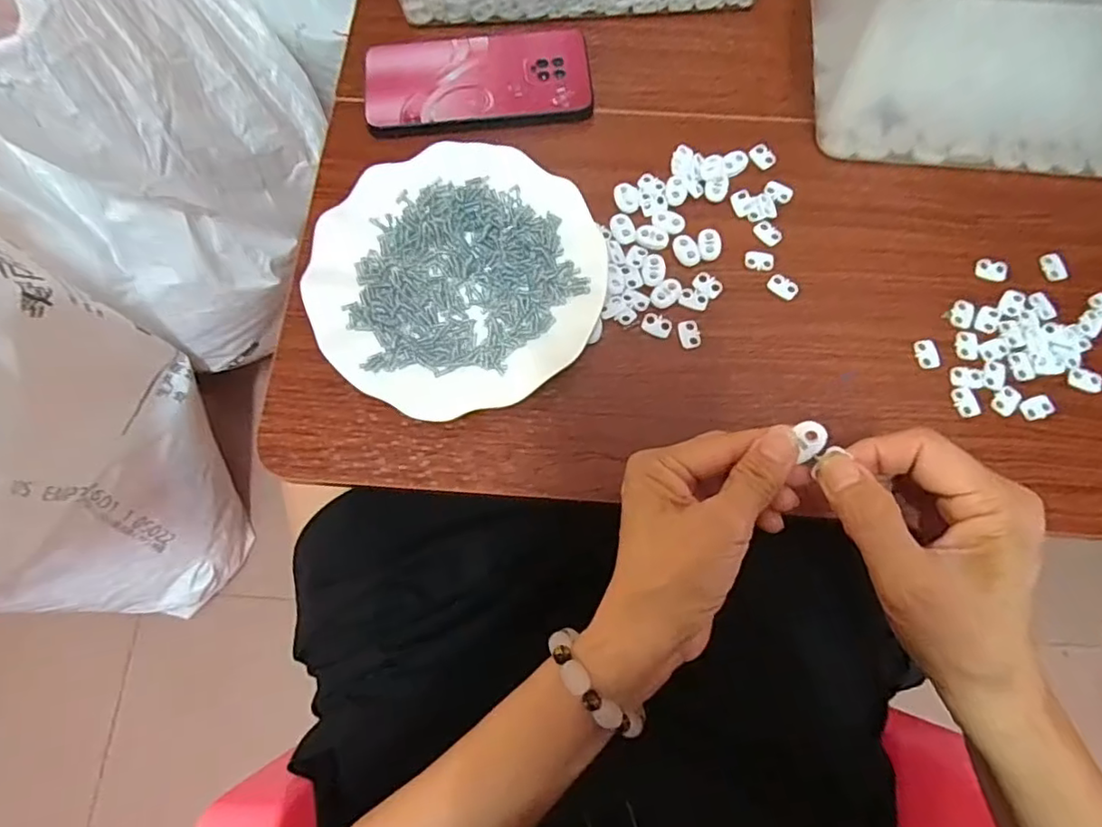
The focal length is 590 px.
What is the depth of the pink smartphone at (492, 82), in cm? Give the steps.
Opposite edges: (364, 92), (590, 73)
Real size across the line of sight ≈ 16.8 cm
Apparent size = √((590 − 364)² + (92 − 73)²) = 227 px
Depth = focal length × real size ÷ apparent size = 590 × 16.8 ÷ 227 = 43.7 cm
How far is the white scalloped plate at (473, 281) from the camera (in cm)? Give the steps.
Opposite edges: (300, 281), (608, 281)
Real size across the line of sight ≈ 19.9 cm
Apparent size = 608 − 300 = 308 px
Depth = focal length × real size ÷ apparent size = 590 × 19.9 ÷ 308 = 38.1 cm
